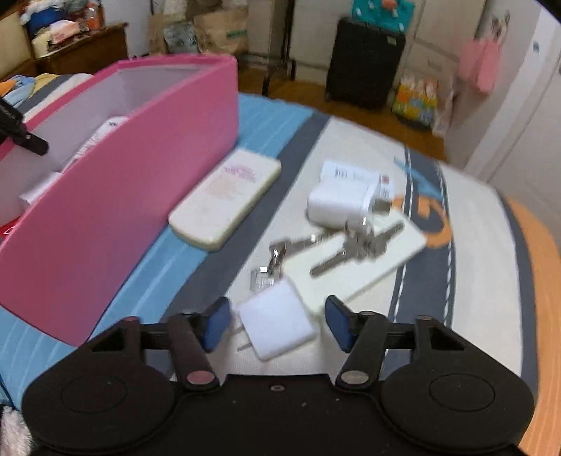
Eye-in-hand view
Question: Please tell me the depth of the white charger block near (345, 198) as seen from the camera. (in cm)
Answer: About 20.5 cm.

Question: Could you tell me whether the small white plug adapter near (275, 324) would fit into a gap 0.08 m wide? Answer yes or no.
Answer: Yes.

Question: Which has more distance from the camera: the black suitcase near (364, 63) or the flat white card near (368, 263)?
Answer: The black suitcase.

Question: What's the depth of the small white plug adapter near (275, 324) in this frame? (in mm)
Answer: About 163 mm.

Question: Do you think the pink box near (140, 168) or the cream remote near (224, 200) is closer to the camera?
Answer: The pink box.

